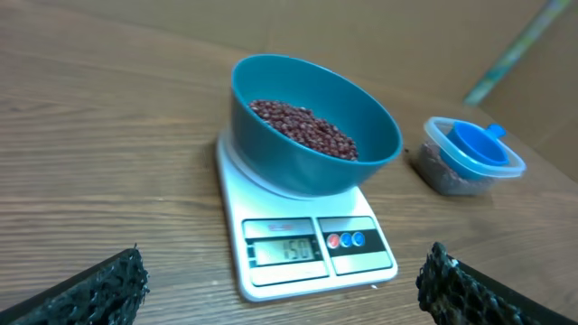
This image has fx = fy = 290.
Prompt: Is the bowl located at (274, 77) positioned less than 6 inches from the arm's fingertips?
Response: no

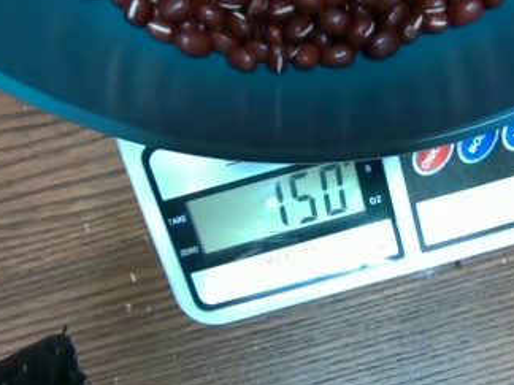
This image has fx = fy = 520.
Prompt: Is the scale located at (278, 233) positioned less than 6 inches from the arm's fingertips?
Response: yes

